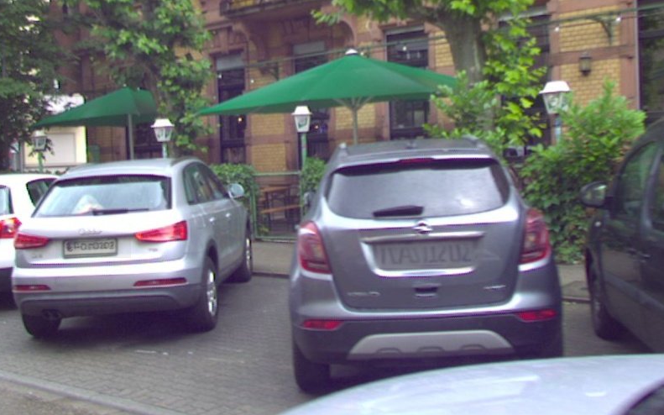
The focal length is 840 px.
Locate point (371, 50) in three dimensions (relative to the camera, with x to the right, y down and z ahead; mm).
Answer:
(718, -2782, 15311)

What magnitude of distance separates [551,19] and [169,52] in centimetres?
696

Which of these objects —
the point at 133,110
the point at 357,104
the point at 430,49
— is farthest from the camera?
the point at 133,110

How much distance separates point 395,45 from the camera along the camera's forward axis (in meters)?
16.4

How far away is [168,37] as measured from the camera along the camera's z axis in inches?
601

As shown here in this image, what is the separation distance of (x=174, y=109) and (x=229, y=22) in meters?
2.80

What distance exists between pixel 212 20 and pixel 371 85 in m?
6.98

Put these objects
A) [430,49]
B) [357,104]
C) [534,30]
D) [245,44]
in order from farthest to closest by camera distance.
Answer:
1. [245,44]
2. [430,49]
3. [357,104]
4. [534,30]

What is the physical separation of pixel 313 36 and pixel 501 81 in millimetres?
6198

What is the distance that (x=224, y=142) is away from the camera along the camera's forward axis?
19.5 m

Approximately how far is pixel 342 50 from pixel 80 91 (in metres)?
9.24

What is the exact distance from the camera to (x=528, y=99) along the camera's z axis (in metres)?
11.8

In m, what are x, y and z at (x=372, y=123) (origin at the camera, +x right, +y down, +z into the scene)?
(0.78, -1.61, 16.61)

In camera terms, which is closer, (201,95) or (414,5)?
(414,5)

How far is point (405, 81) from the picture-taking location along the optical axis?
12862 millimetres

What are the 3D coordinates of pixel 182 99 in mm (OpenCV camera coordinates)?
(-2792, -1964, 15430)

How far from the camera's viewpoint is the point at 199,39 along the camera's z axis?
15868 mm

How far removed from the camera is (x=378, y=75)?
1352 cm

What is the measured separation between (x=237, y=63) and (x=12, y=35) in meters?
5.47

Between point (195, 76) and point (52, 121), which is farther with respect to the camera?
point (52, 121)

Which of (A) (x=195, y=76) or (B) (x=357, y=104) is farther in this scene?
(A) (x=195, y=76)

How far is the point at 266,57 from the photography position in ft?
59.3

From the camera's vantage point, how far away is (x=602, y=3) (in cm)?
1378
